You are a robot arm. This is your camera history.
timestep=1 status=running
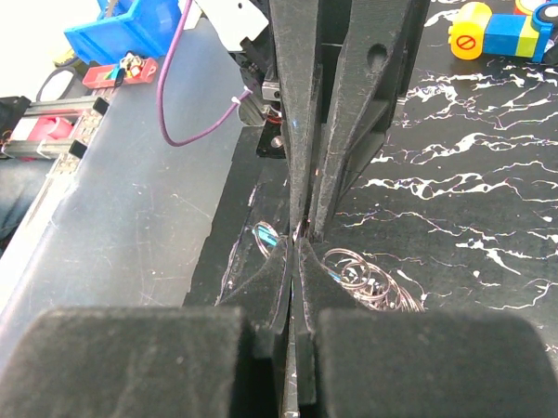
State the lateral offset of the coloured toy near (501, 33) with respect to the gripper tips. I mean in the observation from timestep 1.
right 0.24 m
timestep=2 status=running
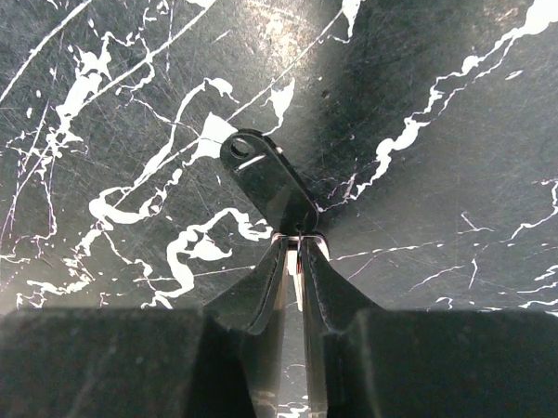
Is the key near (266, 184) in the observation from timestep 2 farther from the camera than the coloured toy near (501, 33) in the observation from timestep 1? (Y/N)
N
